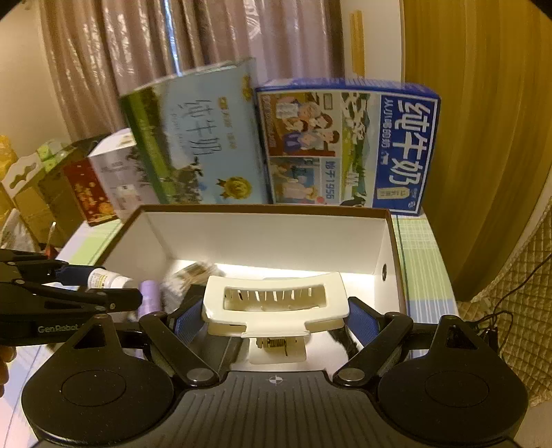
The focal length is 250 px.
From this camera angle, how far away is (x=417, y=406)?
0.137 ft

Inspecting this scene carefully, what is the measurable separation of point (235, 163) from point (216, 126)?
69 millimetres

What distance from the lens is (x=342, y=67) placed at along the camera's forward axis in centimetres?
100.6

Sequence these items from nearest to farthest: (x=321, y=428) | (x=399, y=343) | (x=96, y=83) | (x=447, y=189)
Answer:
(x=321, y=428) < (x=399, y=343) < (x=447, y=189) < (x=96, y=83)

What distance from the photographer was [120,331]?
76 millimetres

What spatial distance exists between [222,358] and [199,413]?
223 millimetres

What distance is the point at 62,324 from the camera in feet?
0.326

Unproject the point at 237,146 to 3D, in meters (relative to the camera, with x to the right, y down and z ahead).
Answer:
(-0.057, -0.139, 0.371)

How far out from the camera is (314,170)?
16.50 inches

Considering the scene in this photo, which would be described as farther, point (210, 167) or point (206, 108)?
point (210, 167)

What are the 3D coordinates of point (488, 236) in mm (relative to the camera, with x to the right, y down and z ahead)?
(614, -6, 559)

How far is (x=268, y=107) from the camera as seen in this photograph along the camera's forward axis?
14.11 inches

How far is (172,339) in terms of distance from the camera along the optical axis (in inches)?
2.92

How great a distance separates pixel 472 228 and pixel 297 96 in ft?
1.879

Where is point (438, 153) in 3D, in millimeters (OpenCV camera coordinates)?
(337, -177, 435)

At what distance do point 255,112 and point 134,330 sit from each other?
356mm

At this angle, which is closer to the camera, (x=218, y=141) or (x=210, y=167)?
(x=218, y=141)

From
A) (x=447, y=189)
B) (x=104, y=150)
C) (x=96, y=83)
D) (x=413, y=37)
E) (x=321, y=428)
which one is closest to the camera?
(x=321, y=428)

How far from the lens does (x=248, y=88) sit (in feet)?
1.063

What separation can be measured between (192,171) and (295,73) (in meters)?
0.992

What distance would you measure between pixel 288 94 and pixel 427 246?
1.072ft

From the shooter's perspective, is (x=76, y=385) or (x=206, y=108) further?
(x=206, y=108)

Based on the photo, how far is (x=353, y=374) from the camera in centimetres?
5.7
